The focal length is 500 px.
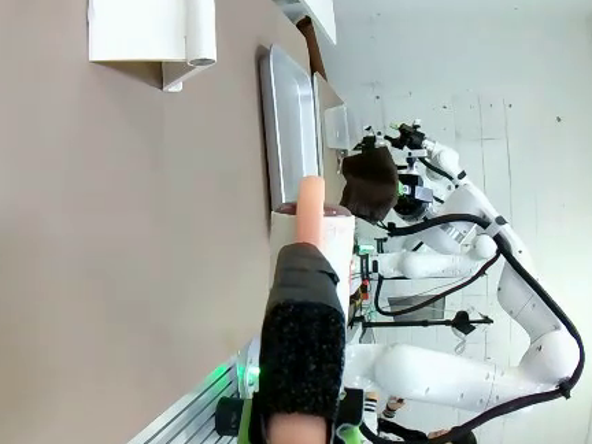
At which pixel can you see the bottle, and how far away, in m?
(302, 340), 0.107 m

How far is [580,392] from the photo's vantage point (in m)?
3.451

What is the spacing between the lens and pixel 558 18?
340.5 cm

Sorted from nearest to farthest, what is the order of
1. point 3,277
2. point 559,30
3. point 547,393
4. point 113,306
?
point 3,277 → point 113,306 → point 547,393 → point 559,30

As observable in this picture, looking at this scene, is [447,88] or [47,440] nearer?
[47,440]

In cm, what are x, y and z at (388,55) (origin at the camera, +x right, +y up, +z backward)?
(76.4, 136.2, -388.0)

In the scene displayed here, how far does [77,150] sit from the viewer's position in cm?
36.8

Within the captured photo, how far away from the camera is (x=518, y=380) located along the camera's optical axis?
91.2 cm

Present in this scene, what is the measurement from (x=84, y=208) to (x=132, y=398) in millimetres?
178

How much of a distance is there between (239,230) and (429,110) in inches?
134.95

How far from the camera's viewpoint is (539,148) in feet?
11.598

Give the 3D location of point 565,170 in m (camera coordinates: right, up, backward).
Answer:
(2.089, 0.431, -3.471)

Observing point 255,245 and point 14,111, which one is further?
point 255,245

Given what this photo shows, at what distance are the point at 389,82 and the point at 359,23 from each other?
22.64 inches

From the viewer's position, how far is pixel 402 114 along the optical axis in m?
3.879

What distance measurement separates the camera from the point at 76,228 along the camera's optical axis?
1.183 ft

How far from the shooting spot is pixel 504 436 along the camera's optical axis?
12.079 ft

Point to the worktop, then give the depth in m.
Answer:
(11, 272), 0.292 m

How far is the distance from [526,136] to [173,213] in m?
3.669
